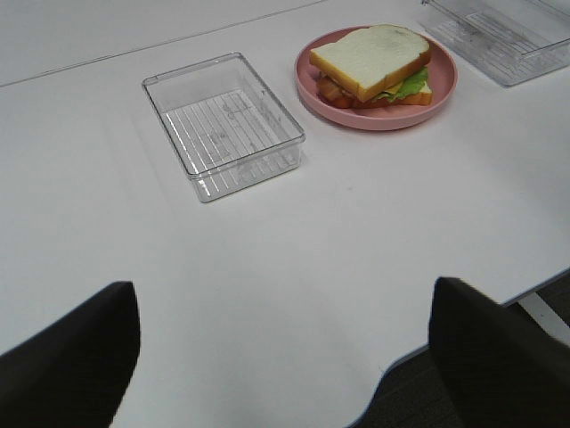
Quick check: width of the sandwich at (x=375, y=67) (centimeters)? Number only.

13.4

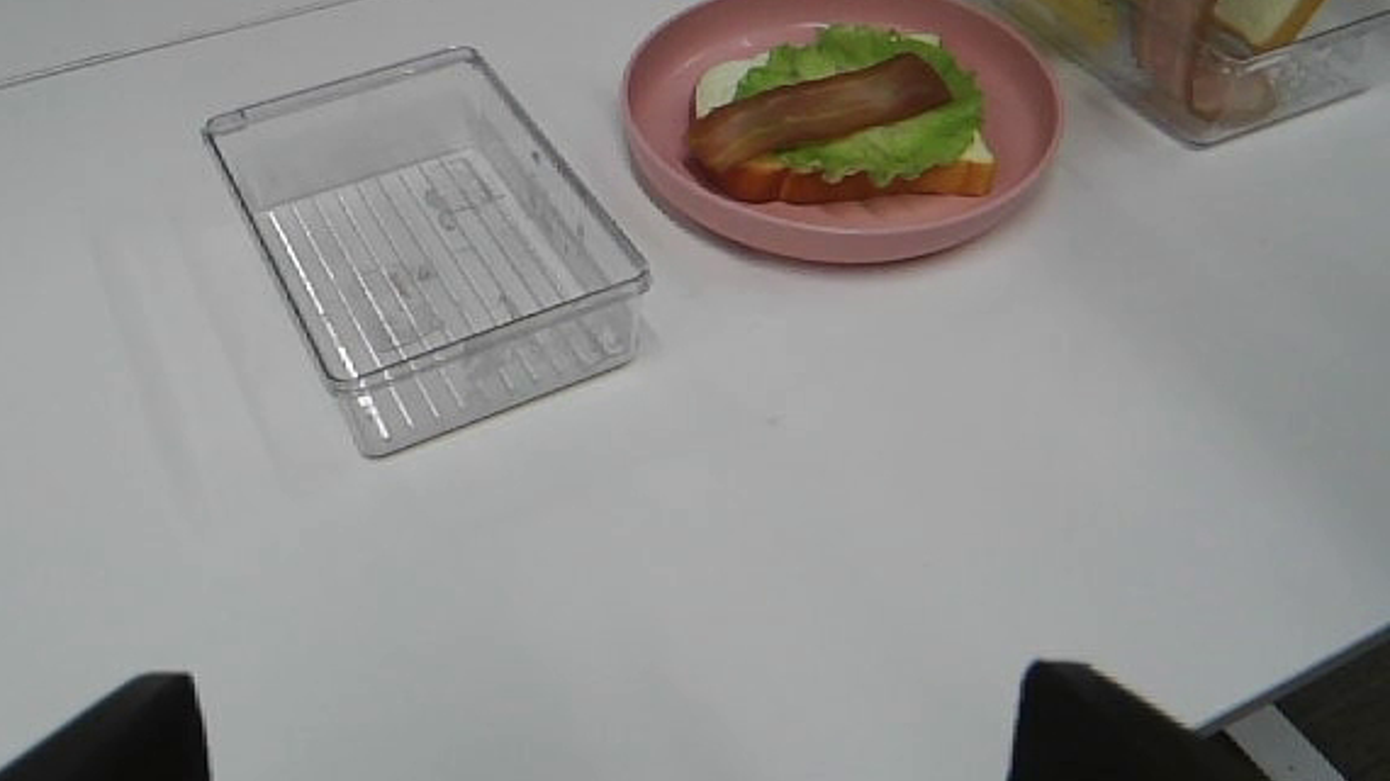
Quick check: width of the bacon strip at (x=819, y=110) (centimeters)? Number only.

3.0

